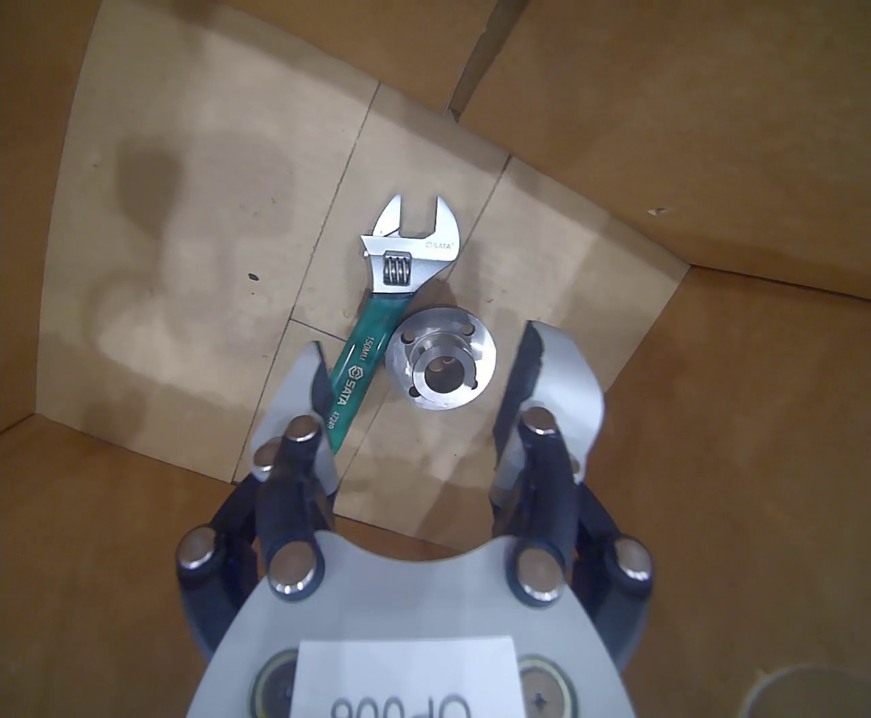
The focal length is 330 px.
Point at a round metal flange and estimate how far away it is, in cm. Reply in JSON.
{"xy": [442, 390], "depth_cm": 15.8}
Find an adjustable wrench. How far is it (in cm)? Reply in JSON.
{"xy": [374, 333], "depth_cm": 15.6}
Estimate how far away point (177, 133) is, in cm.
13.1
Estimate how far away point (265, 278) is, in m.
0.154
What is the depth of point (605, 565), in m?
0.064
